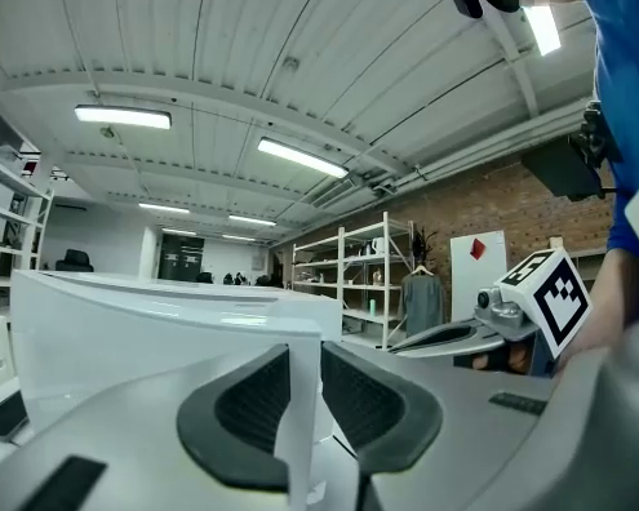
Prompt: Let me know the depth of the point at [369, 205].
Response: 133.1 in

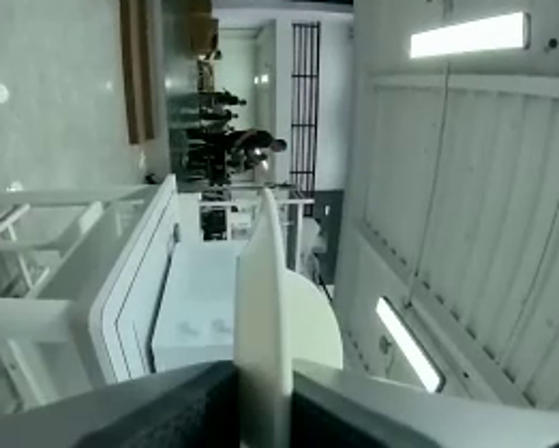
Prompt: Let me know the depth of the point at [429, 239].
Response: 121.7 in

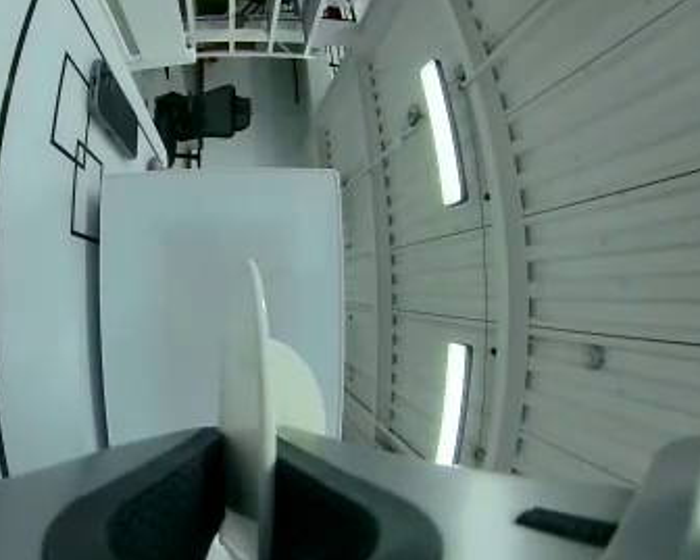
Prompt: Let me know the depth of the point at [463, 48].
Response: 89.1 in

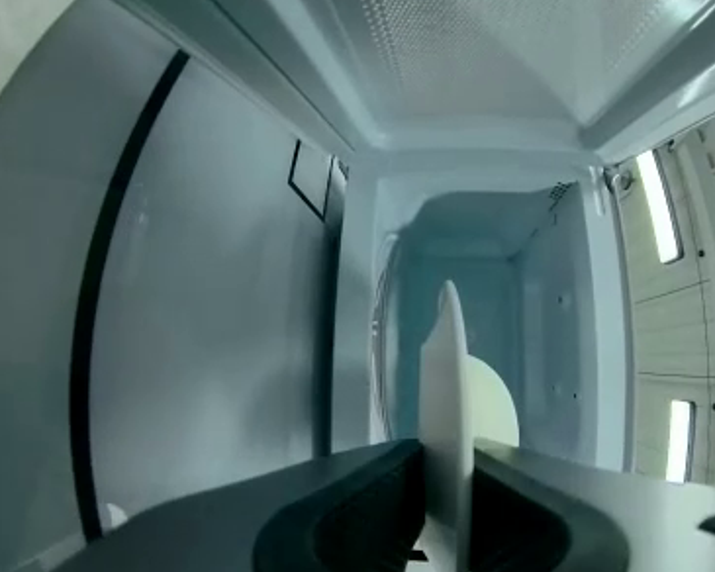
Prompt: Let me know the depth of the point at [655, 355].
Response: 72.7 in

